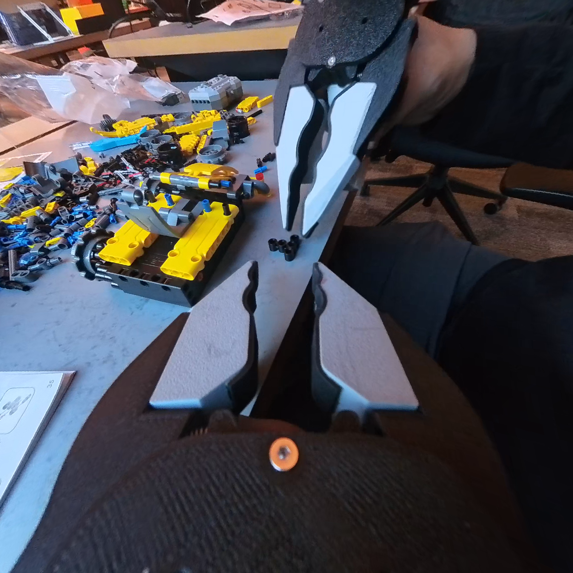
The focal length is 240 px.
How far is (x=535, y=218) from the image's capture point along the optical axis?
111.7 centimetres

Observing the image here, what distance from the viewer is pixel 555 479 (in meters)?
0.109

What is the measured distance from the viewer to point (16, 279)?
0.652ft

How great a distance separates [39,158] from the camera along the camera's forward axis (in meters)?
0.379

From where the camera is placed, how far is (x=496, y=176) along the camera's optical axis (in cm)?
132.7

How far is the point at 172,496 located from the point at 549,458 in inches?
6.58

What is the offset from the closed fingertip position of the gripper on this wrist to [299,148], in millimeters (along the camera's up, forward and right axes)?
(88, 27, 10)

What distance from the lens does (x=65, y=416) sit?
13.2 centimetres

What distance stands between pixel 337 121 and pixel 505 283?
0.613 ft

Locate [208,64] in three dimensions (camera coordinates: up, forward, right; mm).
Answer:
(540, 586, -190)

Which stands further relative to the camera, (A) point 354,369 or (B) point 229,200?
(B) point 229,200

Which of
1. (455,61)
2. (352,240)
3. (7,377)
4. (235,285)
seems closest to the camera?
(235,285)

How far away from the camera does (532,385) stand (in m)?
0.135

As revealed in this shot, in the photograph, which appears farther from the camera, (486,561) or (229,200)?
(229,200)

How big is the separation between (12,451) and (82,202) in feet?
0.821

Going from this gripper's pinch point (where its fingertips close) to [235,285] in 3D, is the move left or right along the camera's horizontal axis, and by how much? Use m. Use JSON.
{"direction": "left", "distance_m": 0.023}

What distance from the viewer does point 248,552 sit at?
0.038 m

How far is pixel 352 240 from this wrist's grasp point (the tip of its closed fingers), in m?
0.220

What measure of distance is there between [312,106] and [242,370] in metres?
0.183

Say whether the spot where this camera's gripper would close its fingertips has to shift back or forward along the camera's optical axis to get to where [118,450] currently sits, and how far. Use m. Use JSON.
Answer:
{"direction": "back", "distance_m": 0.098}

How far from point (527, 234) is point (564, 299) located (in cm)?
130.6

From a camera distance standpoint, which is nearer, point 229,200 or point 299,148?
point 299,148

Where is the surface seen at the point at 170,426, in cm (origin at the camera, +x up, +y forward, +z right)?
(-3.4, 5.8, -2.8)

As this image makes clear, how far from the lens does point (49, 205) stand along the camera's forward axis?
0.266m

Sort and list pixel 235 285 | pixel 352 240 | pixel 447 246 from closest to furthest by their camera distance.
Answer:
pixel 235 285 < pixel 447 246 < pixel 352 240

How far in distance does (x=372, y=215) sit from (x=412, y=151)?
1.300 feet

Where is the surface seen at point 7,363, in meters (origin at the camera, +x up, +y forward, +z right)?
(-0.050, 0.156, -0.181)
